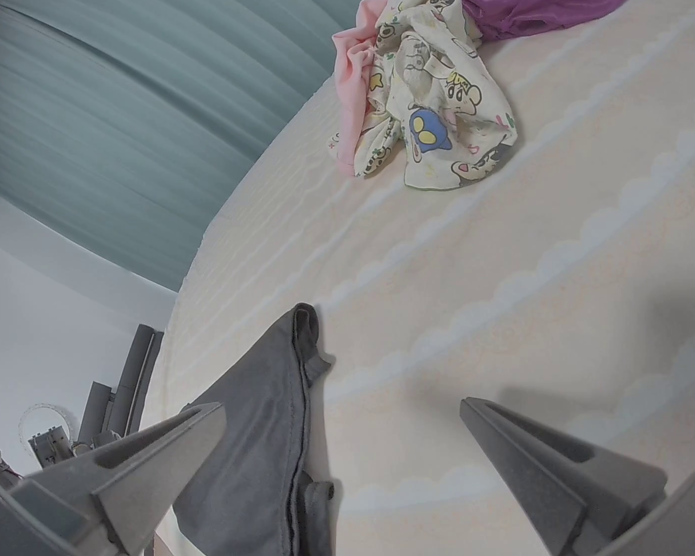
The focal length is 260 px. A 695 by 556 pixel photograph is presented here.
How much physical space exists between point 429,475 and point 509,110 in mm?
230

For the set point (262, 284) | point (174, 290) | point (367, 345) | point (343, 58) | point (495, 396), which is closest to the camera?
point (495, 396)

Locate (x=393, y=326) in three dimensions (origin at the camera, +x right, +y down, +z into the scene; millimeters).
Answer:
(32, 33, 173)

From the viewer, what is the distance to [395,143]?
10.48 inches

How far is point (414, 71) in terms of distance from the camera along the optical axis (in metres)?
0.19

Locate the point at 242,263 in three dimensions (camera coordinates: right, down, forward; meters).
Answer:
(-0.210, -0.028, 0.495)

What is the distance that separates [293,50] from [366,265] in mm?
1467

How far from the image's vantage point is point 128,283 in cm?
196.2

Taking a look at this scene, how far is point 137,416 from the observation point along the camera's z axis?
59.33 inches

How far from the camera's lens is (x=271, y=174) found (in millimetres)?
718

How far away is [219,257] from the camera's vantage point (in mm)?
720

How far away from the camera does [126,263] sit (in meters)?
1.95

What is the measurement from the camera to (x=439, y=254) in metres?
0.17

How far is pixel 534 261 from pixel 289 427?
195 mm

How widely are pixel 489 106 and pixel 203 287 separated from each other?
804 mm

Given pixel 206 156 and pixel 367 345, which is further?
pixel 206 156

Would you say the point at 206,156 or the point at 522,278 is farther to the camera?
the point at 206,156

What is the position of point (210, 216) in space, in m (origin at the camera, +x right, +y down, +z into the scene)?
(-1.039, -0.465, 1.784)

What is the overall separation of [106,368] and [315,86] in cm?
265.5

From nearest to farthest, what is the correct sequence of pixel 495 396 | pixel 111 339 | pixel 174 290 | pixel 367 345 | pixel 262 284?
pixel 495 396 → pixel 367 345 → pixel 262 284 → pixel 111 339 → pixel 174 290

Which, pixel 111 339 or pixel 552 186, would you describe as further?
pixel 111 339

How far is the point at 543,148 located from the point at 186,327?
0.84 metres

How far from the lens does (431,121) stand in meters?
0.17
